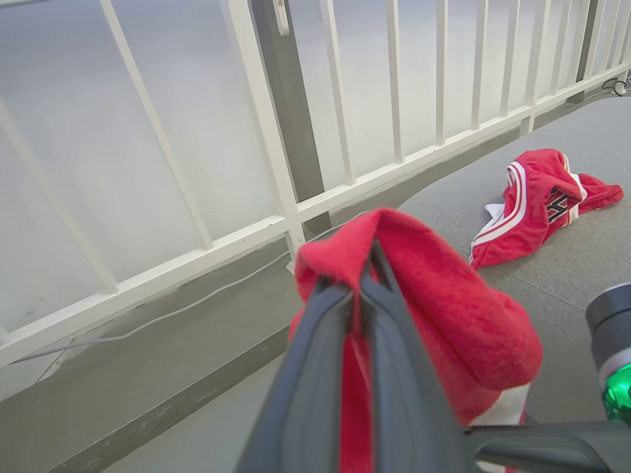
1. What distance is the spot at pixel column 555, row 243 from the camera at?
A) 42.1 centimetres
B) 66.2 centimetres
A) 42.1 centimetres
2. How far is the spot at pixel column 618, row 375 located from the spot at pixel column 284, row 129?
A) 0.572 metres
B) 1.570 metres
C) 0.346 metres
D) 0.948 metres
D) 0.948 metres
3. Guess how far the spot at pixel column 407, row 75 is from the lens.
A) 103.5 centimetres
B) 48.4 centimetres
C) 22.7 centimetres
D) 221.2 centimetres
A) 103.5 centimetres
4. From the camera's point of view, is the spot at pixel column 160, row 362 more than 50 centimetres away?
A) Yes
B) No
A) Yes
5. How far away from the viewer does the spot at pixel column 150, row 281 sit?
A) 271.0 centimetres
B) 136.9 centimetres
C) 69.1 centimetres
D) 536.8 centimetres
C) 69.1 centimetres
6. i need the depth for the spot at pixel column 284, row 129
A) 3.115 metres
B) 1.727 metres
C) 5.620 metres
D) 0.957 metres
D) 0.957 metres
